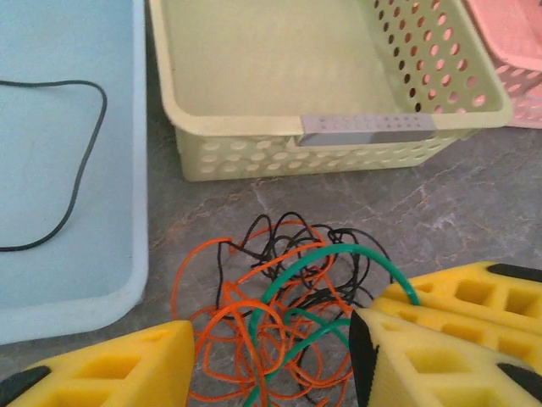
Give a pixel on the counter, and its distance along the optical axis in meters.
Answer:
(474, 195), 0.281 meters

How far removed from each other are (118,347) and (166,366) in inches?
0.45

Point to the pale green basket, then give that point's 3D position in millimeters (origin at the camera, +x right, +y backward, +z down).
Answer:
(246, 156), at (-12, -199, -28)

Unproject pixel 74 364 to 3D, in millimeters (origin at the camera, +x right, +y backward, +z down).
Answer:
(-39, -67, 33)

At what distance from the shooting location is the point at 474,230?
26.7 centimetres

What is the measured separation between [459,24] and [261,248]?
20.9cm

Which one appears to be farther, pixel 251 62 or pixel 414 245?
pixel 251 62

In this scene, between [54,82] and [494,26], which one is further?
[494,26]

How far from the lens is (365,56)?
0.308 metres

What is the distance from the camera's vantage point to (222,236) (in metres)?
0.218

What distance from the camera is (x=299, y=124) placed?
0.534 feet

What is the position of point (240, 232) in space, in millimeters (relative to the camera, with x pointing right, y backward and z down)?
(-18, -222, 19)

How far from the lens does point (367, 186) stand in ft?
0.851

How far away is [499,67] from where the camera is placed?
229 mm

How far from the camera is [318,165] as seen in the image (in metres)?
0.234

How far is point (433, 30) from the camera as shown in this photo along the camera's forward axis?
25.3 centimetres

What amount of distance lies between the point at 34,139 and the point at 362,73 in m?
0.262

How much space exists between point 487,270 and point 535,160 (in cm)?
28.0

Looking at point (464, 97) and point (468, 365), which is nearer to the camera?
point (468, 365)
